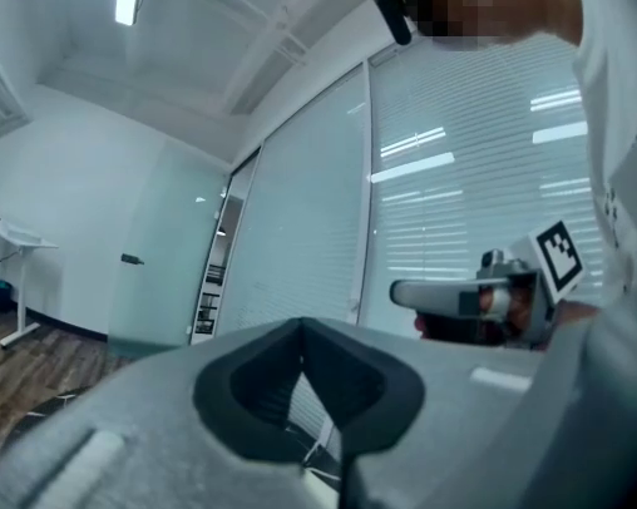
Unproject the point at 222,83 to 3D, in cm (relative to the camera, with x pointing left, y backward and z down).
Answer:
(118.0, -163.6, -218.1)

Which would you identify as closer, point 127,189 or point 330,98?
point 330,98

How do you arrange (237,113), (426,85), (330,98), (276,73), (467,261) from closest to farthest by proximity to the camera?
(467,261), (426,85), (330,98), (276,73), (237,113)

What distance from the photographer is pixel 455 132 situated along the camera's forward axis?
0.429 meters

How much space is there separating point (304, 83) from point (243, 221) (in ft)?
3.994

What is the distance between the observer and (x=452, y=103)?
434 mm

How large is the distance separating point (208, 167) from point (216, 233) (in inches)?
31.28

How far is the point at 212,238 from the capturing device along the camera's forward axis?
192.2 cm

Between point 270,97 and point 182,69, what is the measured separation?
4.126ft

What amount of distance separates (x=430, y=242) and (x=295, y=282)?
19.65 inches

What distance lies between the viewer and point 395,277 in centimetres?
50.1

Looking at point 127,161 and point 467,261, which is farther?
point 127,161

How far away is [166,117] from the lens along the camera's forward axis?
144.7 centimetres

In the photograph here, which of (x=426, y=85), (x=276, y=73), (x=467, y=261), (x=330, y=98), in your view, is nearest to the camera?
(x=467, y=261)

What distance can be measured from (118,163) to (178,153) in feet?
2.180

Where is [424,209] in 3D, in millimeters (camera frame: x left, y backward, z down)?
(-289, -479, -113)

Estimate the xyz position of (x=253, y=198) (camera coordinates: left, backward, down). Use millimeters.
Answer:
(456, -1252, -394)

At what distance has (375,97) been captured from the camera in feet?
2.114

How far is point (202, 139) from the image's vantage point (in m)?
1.819

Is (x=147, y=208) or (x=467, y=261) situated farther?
(x=147, y=208)

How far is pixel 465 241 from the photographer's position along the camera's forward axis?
0.400 metres

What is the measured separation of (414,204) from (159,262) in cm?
206.3

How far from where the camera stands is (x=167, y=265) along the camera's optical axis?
154.0 centimetres
